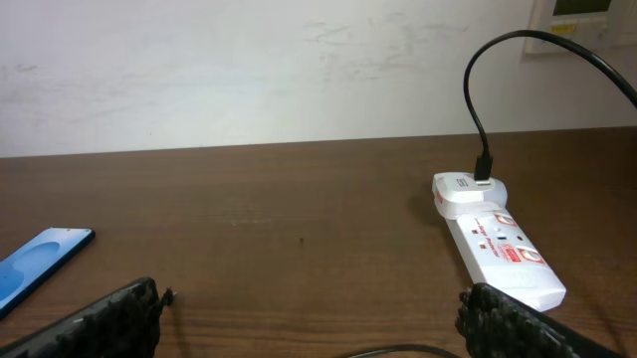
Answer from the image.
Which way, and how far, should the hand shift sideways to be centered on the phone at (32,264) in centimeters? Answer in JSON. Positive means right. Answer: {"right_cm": -31.9}
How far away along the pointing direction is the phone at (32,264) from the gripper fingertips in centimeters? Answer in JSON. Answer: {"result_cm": 21.2}
